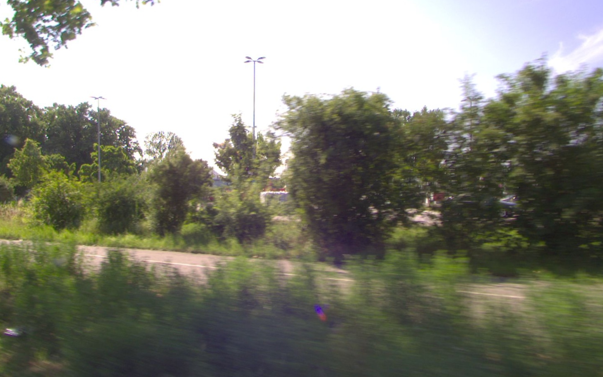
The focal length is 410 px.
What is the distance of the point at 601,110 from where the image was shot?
850 centimetres

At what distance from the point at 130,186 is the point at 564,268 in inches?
550

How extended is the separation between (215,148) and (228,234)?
10.5 meters

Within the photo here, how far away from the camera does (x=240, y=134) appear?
22076mm

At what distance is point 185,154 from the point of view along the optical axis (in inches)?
553

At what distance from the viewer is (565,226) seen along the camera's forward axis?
29.0 ft

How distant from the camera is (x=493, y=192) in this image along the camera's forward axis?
402 inches

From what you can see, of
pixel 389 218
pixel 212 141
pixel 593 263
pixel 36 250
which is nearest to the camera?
pixel 36 250

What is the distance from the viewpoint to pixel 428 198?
11216 millimetres

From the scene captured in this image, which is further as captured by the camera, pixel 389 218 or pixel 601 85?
pixel 389 218

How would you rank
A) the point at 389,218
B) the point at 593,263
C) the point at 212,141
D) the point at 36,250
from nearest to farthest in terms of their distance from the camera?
1. the point at 36,250
2. the point at 593,263
3. the point at 389,218
4. the point at 212,141

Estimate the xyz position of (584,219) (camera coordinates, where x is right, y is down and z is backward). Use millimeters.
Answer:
(5542, 586, -8548)

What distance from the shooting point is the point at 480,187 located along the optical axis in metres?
9.84

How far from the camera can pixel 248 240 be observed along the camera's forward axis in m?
11.9

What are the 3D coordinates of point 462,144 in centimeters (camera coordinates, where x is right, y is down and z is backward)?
(379, -101, -1012)

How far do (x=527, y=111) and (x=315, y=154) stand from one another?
450 cm

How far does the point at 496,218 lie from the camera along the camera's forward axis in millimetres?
9233

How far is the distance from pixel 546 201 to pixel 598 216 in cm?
92

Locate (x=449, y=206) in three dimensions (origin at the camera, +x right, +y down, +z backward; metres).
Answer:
(3.33, 0.40, -9.61)

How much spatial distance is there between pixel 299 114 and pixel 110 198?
9.27 m

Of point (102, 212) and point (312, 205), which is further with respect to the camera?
point (102, 212)

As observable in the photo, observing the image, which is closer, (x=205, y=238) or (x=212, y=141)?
(x=205, y=238)

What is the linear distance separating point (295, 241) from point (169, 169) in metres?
5.21
